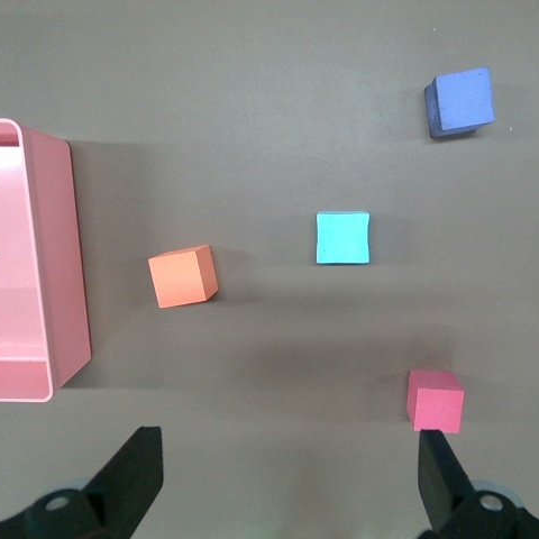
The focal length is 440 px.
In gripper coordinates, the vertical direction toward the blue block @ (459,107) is up.
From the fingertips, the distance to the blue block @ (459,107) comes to 43.1 centimetres.
